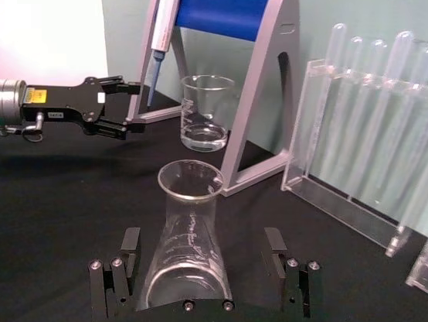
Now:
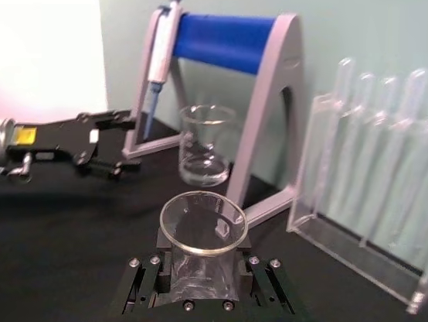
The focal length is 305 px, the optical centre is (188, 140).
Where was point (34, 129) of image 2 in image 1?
[45, 91]
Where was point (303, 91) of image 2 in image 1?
[298, 58]
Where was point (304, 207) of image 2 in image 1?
[297, 169]
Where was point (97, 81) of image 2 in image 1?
[98, 55]
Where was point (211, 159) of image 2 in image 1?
[211, 127]
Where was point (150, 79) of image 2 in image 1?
[153, 47]
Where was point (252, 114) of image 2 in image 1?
[250, 78]
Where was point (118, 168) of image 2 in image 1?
[124, 126]
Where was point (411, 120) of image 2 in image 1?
[396, 80]
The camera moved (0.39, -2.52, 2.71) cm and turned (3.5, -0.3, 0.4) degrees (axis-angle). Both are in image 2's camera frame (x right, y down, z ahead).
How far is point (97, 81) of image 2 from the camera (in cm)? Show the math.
Match in image 1: (98, 55)
Lens distortion: small
Corrected for the turn = (98, 55) rotated by (-3.5, 0.3, -0.4) degrees = (101, 75)
Shift in y = 75 - 81 = -6 px, too small to triangulate
Depth ~ 105.9 cm
